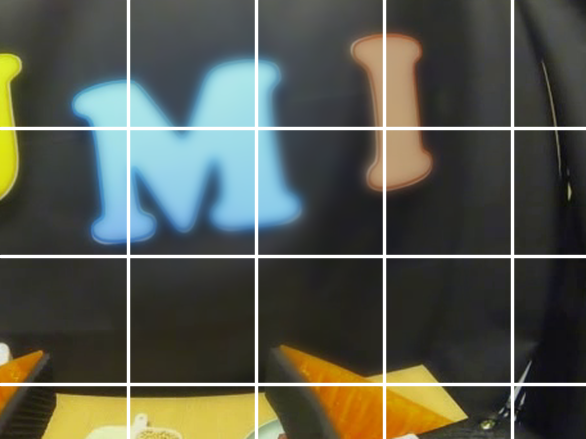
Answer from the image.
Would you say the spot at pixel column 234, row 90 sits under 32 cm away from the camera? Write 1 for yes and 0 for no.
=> 0
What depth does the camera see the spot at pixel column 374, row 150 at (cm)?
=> 72.5 cm
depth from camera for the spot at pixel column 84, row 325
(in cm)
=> 65.9 cm
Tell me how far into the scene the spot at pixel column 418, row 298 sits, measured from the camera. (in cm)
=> 78.1 cm
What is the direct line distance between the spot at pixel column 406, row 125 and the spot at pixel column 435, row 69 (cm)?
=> 15.0 cm
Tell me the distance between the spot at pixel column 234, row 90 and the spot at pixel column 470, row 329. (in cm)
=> 70.4 cm
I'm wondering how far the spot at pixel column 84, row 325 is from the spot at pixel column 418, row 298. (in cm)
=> 62.8 cm
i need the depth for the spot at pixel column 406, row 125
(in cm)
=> 73.2 cm
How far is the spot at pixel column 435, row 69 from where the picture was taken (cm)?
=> 74.0 cm
